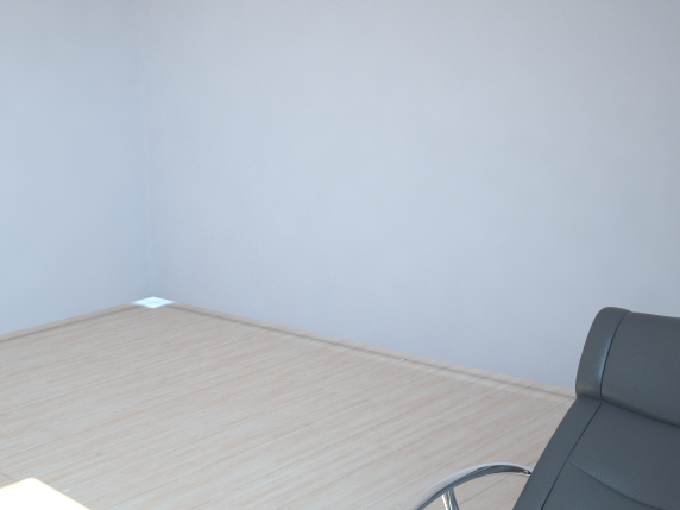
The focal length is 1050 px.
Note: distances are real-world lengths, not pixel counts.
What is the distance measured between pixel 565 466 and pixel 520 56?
2.71 m

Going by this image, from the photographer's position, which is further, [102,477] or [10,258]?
[10,258]

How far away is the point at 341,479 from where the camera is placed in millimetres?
4254

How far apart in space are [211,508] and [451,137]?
2334 millimetres

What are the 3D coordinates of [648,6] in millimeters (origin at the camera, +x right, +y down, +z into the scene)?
(1323, -1070, 4623)

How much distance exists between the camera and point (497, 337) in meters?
5.41

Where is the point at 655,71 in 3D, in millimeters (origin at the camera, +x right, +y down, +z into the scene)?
(1359, -792, 4651)

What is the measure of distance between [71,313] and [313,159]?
6.30 ft

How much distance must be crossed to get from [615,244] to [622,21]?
0.99 m

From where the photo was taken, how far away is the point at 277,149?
618 centimetres

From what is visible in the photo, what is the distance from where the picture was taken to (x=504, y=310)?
536cm

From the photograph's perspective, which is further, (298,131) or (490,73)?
(298,131)

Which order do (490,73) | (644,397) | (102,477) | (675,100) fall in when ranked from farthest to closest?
1. (490,73)
2. (675,100)
3. (102,477)
4. (644,397)

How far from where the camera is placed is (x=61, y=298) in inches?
259

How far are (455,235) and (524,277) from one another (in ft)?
1.42

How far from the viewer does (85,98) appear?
6534mm

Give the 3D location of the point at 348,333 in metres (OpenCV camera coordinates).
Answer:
(0.05, 0.45, 6.05)

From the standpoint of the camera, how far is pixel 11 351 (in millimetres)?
6064

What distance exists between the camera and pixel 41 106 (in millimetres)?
6293

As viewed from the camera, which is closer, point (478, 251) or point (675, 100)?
point (675, 100)

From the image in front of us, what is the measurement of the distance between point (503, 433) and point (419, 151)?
5.15 ft

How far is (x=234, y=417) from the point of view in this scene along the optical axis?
4952mm

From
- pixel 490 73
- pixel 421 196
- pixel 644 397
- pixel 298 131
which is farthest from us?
pixel 298 131
